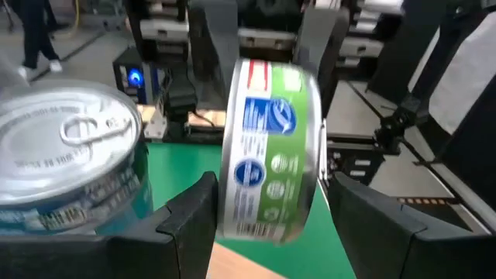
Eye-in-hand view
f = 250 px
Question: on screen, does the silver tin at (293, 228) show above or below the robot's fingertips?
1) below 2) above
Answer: 1

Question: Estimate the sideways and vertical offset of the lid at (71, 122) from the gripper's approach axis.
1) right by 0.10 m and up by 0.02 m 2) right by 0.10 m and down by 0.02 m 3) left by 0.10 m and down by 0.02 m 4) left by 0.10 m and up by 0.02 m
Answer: 4

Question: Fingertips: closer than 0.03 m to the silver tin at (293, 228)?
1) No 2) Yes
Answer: 2

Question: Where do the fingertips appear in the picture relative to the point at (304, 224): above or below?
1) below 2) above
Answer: 2

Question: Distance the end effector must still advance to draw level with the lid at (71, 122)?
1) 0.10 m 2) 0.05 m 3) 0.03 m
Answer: 3

